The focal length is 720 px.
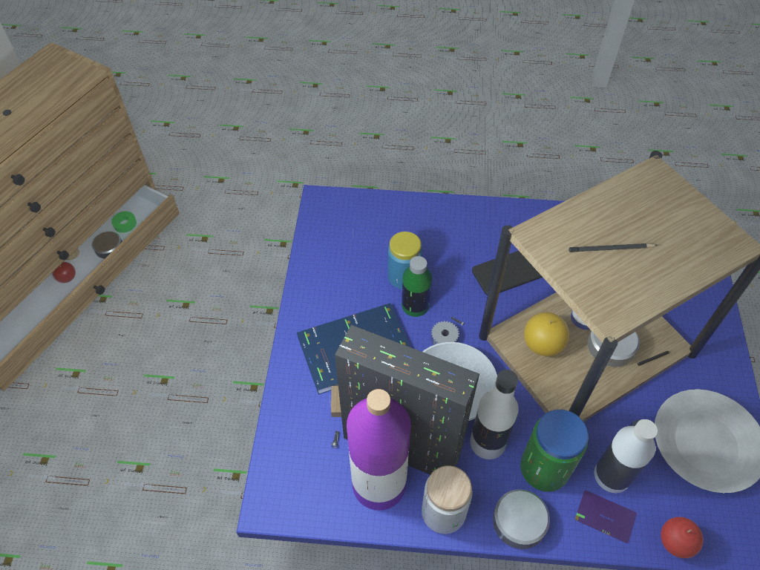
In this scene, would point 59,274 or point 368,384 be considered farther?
point 59,274

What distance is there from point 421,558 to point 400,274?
2.465 feet

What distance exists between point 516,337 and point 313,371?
37.2 centimetres

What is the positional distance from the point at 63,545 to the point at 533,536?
1189 mm

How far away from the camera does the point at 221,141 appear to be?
2494mm

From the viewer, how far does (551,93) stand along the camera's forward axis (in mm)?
2631

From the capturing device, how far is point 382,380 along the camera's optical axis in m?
0.988

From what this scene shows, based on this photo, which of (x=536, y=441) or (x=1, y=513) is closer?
(x=536, y=441)

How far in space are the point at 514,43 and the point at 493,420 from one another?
2.081 metres

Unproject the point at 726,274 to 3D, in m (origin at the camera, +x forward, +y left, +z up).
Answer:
(1.046, -0.501, 0.014)

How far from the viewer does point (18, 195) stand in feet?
5.955

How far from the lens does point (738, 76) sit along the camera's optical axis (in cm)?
268.3

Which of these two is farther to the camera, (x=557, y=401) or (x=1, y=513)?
(x=1, y=513)

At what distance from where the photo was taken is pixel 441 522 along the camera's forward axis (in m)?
1.084

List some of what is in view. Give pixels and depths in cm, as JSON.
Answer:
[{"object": "plate", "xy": [709, 440], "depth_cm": 121.9}, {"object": "bottle", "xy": [626, 456], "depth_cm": 106.7}]

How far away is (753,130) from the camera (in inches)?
99.18

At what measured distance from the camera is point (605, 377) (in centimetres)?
127.3

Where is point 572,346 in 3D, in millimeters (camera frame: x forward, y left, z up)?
(1309, -348, -111)
